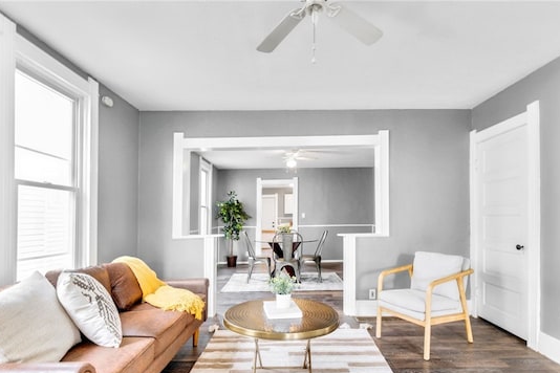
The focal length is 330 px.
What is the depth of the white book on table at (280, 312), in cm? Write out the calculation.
Endpoints: (263, 310), (301, 310)
Actual span ≈ 26.0 cm
Span in pixels = 301 − 263 = 38 px
Distance from the camera = focal length × actual span / span in pixels = 330 × 26.0 / 38 = 225.8 cm
